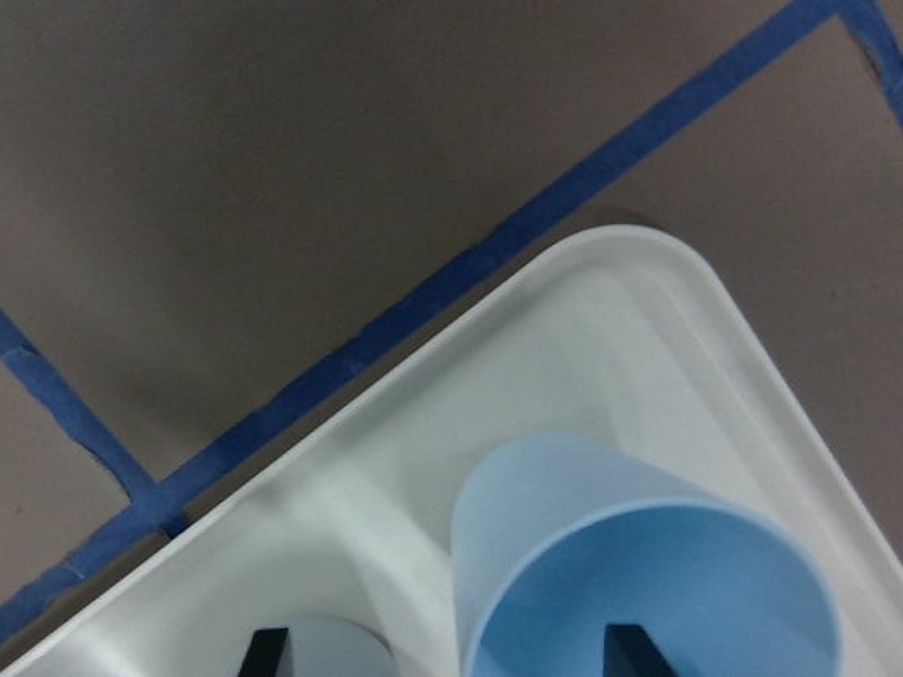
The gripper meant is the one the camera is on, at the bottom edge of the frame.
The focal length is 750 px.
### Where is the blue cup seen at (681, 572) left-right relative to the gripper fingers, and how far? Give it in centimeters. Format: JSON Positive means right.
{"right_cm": 6.4}

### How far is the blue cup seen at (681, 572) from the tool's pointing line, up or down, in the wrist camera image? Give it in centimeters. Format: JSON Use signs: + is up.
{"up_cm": 0.6}

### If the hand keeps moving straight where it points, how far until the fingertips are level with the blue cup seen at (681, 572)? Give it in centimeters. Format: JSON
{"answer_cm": 3.8}

